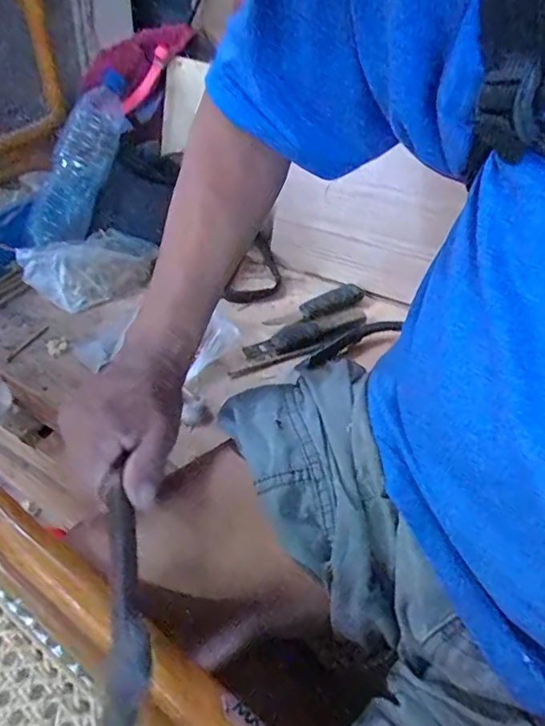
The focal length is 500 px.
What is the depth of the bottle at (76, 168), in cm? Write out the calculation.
Endpoints: (109, 67), (42, 246)
Real size ≈ 28.2 cm
Apparent size = √((109 − 42)² + (246 − 67)²) = 191 px
Depth = focal length × real size ÷ apparent size = 500 × 28.2 ÷ 191 = 73.8 cm
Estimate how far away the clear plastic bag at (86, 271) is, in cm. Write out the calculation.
Endpoints: (22, 279), (158, 250)
Real size ≈ 19.3 cm
Apparent size = √((158 − 22)² + (279 − 250)²) = 139 px
Depth = focal length × real size ÷ apparent size = 500 × 19.3 ÷ 139 = 69.4 cm
